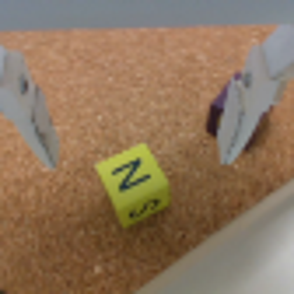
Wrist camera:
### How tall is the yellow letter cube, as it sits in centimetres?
In this pose, the height of the yellow letter cube is 3.5 centimetres.

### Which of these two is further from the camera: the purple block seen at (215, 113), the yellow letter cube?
Checking the purple block seen at (215, 113) against the yellow letter cube, the farther from the camera turns out to be the purple block.

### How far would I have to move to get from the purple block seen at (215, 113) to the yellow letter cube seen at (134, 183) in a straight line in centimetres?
The actual distance between the purple block seen at (215, 113) and the yellow letter cube seen at (134, 183) is close to 7.8 centimetres.

